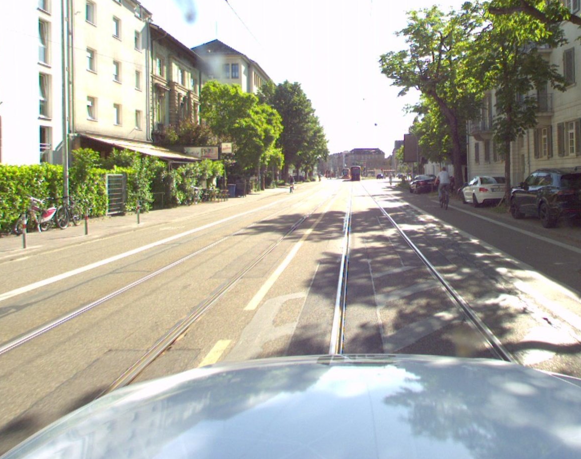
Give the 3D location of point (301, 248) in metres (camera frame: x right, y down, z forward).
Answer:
(0.27, 0.36, 10.26)

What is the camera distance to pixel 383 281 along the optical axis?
691cm

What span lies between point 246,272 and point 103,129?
26.8 meters

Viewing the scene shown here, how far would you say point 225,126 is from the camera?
1700 inches

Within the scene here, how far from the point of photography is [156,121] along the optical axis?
39.7 m

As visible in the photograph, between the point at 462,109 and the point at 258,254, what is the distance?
19580 mm

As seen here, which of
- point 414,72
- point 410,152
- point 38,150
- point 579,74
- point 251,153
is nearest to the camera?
point 579,74

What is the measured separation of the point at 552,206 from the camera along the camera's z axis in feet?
39.5

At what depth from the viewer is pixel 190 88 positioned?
153 feet

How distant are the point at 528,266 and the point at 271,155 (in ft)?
132

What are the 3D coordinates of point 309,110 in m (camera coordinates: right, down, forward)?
(2.99, -17.05, 68.93)

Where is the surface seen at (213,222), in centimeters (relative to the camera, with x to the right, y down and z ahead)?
(-258, -29, 1734)

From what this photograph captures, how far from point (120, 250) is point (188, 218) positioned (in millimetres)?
9547

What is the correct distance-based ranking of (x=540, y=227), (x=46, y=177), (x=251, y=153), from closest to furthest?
(x=540, y=227) → (x=46, y=177) → (x=251, y=153)

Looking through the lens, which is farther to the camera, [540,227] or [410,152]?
[410,152]

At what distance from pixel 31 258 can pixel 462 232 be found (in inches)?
390

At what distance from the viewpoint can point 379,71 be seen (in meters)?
25.9

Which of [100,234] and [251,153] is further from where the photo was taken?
[251,153]

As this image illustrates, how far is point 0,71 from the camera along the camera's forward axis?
74.0 ft

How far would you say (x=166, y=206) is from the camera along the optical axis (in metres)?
26.9

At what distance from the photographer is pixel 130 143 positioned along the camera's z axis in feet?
106

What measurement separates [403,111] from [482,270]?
125 ft

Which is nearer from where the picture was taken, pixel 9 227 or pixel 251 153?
pixel 9 227
